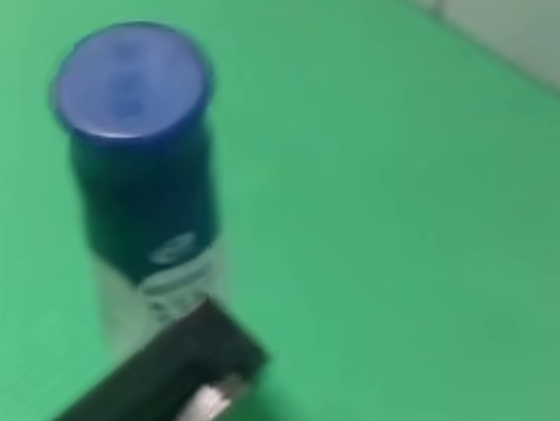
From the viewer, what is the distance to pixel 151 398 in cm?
23.0

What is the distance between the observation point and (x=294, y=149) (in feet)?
1.92

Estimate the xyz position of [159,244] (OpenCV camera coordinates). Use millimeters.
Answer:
(-38, 11, 405)

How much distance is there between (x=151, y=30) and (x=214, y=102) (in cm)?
22.0

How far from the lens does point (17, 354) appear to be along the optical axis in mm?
514

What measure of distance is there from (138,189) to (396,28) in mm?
285

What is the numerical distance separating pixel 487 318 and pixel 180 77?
21.3 centimetres

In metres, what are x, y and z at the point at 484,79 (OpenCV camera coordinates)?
(0.094, -0.060, 0.615)

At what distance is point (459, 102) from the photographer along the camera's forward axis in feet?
1.99

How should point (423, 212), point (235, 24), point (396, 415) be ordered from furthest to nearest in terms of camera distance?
point (235, 24), point (423, 212), point (396, 415)

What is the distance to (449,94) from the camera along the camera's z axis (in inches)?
23.99

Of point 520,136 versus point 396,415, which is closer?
point 396,415

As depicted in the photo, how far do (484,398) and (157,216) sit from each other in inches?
7.13

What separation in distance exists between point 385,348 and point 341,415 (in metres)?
0.04

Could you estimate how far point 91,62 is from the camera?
0.38 meters

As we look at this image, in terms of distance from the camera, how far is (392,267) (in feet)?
1.80

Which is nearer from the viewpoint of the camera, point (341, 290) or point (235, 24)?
point (341, 290)

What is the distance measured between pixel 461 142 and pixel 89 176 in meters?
0.25

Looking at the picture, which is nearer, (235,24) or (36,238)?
(36,238)

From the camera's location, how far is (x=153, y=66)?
0.38 metres

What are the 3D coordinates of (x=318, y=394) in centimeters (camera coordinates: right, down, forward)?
(1.5, 7.3, 50.9)

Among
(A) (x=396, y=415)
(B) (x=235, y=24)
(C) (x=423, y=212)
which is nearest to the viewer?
(A) (x=396, y=415)

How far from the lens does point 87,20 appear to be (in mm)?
637
